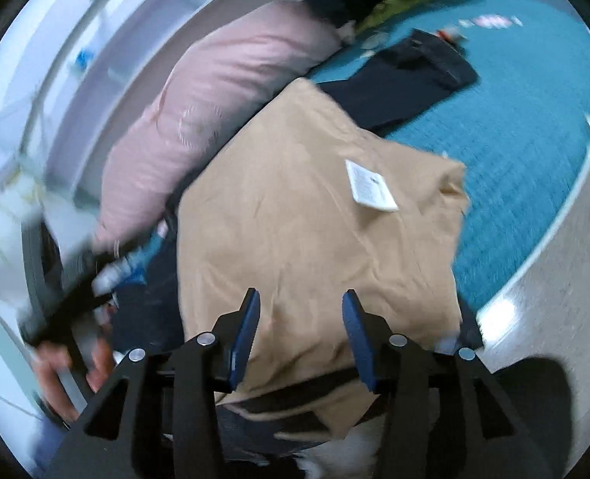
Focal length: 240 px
Relative to the camera, the spot at (497, 208) is deeper than the spot at (427, 371) by 8.5 cm.
From where the picture was taken, the spot at (282, 32) is about 37.5 cm away.
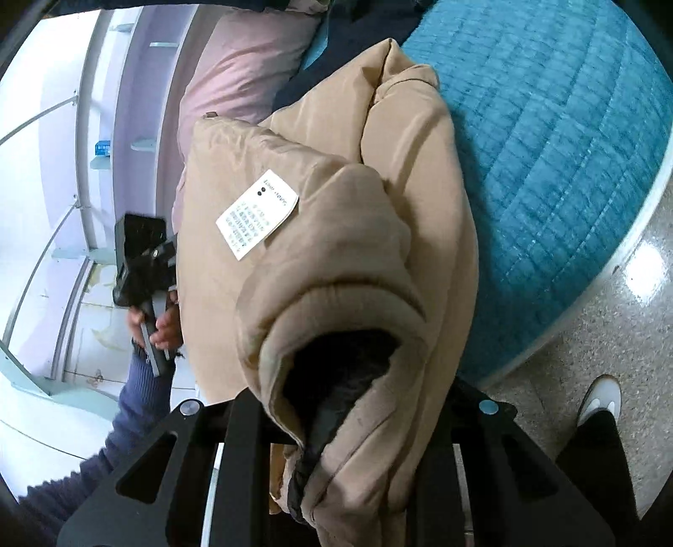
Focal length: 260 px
Relative to the camera, the spot at (137, 243) is deeper than the spot at (543, 231) by 21.7 cm.
From where the picture was taken, the spot at (166, 312) is about 30.9 cm away.
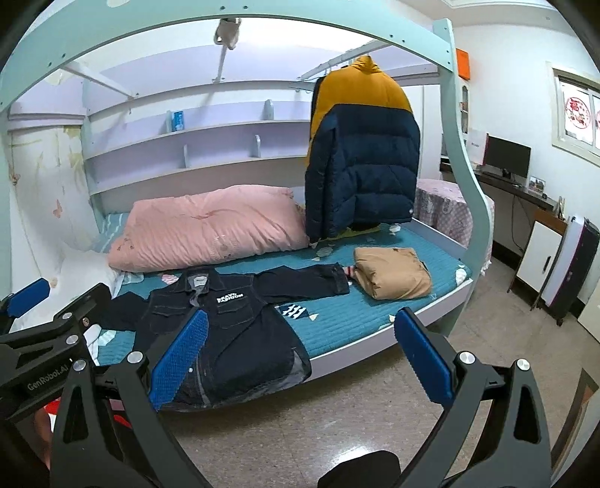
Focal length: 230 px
Relative to the camera, the spot at (310, 410) is deeper than the spot at (235, 396) by 26.7 cm.
From where the picture was taken, the spot at (282, 404) is about 83.4 cm away.
